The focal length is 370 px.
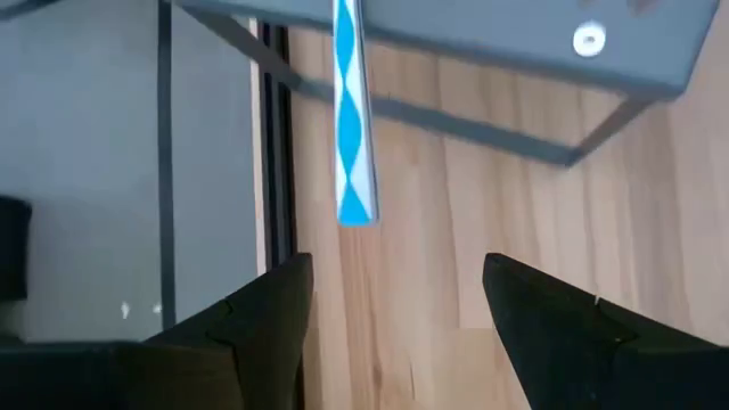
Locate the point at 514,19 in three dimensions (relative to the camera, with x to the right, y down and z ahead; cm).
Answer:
(4.9, -6.3, 12.1)

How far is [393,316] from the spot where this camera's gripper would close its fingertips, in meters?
0.18

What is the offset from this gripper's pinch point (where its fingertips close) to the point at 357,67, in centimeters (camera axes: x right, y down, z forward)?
(-1.4, -6.8, 1.8)

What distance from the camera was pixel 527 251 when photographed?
10.01 inches

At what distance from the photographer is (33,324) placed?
166.4 cm

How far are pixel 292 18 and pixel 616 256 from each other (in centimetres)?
23.8

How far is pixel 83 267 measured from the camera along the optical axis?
157.7 centimetres

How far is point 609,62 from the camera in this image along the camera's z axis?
0.11 meters

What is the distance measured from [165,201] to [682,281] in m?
1.56

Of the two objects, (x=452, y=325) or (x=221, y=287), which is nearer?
(x=452, y=325)

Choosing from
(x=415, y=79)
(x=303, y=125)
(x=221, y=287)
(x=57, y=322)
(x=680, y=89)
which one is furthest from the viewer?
(x=57, y=322)

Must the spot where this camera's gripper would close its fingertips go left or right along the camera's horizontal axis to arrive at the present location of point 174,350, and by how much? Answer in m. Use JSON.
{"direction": "left", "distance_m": 0.033}

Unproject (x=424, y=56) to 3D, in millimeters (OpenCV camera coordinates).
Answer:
(44, -119, 287)

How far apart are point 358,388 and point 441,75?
0.25m

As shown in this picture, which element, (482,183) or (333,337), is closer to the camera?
(482,183)

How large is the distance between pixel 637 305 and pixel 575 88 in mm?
148

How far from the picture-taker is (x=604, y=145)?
0.24 metres

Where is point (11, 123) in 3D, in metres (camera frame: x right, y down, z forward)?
(-1.723, -0.410, 1.769)

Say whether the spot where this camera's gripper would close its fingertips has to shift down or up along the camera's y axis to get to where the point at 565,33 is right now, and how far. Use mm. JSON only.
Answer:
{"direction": "up", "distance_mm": 75}

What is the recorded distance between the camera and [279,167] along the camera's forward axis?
0.30 meters

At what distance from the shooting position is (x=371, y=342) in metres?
0.29

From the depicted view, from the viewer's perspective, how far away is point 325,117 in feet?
1.02

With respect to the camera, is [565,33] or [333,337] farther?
[333,337]

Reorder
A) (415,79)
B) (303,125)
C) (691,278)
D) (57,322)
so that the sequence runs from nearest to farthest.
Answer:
(691,278) → (415,79) → (303,125) → (57,322)

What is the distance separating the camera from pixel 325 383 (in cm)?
29.7

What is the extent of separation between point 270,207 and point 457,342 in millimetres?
179
